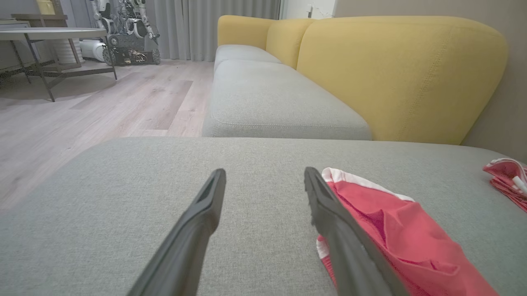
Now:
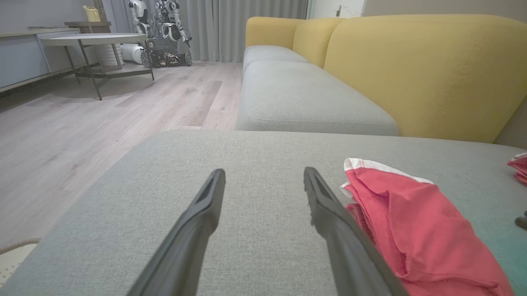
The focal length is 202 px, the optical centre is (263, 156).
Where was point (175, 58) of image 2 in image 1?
[141, 56]
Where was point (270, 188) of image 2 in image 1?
[229, 212]
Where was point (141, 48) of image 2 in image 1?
[102, 45]
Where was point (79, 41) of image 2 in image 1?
[26, 35]
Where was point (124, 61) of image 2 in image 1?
[84, 58]
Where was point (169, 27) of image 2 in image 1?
[134, 23]
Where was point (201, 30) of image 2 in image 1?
[171, 27]
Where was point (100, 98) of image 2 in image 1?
[53, 99]
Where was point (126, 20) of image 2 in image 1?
[86, 14]
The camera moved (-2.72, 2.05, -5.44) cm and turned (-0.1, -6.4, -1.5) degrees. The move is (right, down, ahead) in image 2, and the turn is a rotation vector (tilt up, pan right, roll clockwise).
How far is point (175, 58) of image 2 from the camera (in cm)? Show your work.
In image 1: (141, 56)
Lens distortion: small
Corrected for the turn = (141, 56) rotated by (0.1, 6.4, 1.5) degrees = (172, 59)
Disparity in x = 172 − 175 = -3 px, too small to triangulate
Depth by eye ≈ 287.4 cm
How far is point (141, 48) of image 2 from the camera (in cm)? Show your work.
In image 1: (102, 45)
Lens distortion: too large to triangulate
Depth by eye ≈ 271.4 cm
